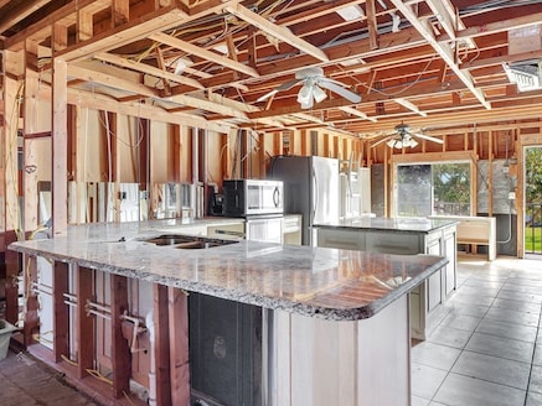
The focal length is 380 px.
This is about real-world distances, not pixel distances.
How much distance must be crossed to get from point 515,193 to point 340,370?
7.15m

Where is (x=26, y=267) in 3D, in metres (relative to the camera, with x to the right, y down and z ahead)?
(-1.92, 0.51, 3.03)

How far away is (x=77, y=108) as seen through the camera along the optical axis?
12.5ft

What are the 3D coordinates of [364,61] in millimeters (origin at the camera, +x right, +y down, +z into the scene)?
(844, -1285, 3341)

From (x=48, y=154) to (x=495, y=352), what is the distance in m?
4.34

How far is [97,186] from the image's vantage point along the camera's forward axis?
4.00 m

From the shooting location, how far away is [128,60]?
9.93 ft

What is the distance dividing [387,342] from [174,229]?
7.74 feet

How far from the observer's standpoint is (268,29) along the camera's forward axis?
7.70 feet

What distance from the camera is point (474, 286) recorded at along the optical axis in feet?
16.6

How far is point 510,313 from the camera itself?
12.9 ft

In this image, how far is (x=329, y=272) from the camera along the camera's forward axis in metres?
1.64

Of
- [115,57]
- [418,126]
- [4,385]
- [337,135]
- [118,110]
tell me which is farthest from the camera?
[337,135]

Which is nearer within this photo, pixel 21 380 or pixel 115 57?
pixel 21 380

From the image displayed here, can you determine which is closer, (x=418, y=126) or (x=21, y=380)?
(x=21, y=380)

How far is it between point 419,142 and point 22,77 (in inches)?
281

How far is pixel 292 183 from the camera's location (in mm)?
5718

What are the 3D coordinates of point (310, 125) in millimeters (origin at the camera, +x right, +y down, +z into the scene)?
(619, -1200, 5756)

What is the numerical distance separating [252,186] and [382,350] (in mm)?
3224

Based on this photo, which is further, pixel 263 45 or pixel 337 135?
pixel 337 135

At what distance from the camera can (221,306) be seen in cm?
195

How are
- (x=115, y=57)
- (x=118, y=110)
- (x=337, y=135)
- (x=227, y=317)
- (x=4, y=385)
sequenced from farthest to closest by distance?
(x=337, y=135), (x=118, y=110), (x=115, y=57), (x=4, y=385), (x=227, y=317)

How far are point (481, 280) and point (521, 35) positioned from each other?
3805 millimetres
